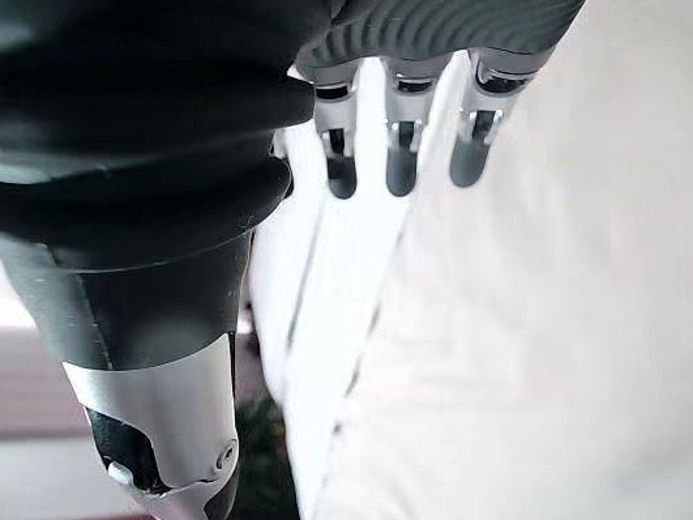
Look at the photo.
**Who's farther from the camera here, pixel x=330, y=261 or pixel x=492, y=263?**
pixel x=330, y=261

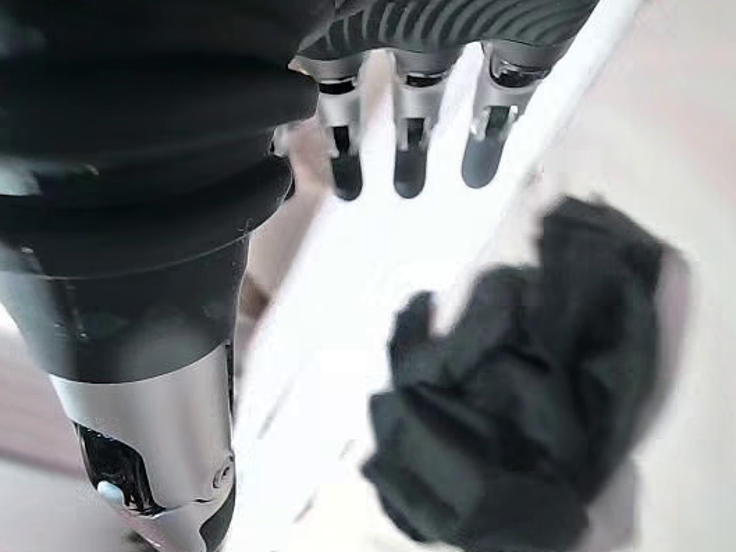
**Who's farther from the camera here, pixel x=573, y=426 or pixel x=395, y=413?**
pixel x=395, y=413

